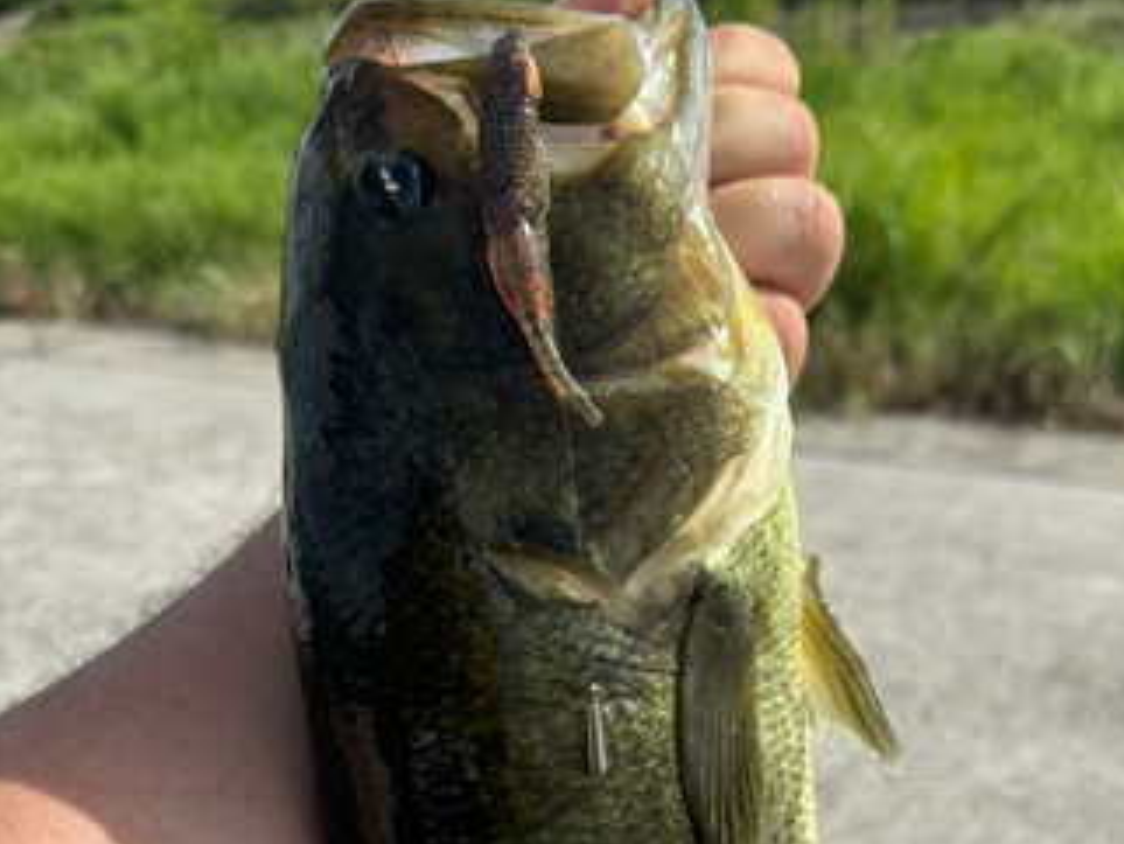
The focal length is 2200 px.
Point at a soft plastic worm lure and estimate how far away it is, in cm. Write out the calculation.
Pixel: (519, 208)
Edge pixels: (495, 43), (586, 422)
Apparent span = √((586 − 495)² + (422 − 43)²) = 390 px
Real span ≈ 8.0 cm
Distance = focal length × real span / apparent span = 2200 × 8.0 / 390 = 45.1 cm
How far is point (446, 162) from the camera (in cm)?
47.6
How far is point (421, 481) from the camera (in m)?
0.482
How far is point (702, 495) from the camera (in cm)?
50.2
